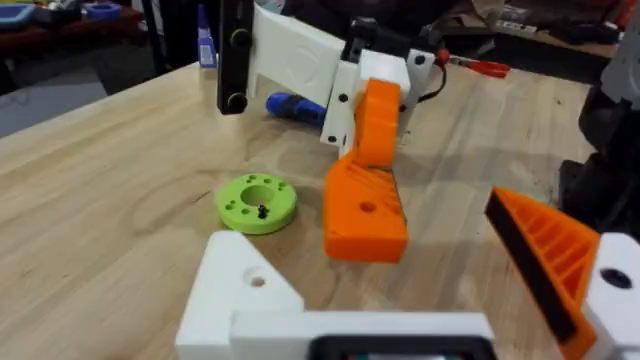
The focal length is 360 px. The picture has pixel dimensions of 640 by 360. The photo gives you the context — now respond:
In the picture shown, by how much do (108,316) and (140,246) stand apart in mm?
79

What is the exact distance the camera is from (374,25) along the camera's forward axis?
27.4cm

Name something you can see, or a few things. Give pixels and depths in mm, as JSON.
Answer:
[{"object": "screwdriver", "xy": [292, 104], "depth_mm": 574}, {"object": "small dark screw", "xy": [262, 211], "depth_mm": 388}]

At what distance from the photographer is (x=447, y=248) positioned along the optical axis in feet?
1.291

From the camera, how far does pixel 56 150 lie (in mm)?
496

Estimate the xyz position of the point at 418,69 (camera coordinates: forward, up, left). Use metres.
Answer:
(0.272, 0.085, -0.076)

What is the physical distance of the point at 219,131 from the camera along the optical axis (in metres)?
0.560

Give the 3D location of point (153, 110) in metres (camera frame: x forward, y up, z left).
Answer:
(0.600, 0.121, 0.270)

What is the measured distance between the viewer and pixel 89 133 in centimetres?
53.4

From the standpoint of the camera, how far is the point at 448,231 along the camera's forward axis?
16.32 inches

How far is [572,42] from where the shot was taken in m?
1.243

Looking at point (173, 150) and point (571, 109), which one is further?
point (571, 109)

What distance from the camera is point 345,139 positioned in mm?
303

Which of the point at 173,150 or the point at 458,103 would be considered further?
the point at 458,103

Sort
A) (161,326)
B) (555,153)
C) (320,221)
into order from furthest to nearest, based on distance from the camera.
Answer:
1. (555,153)
2. (320,221)
3. (161,326)

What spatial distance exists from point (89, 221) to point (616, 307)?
1.452ft

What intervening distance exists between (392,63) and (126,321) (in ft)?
0.970
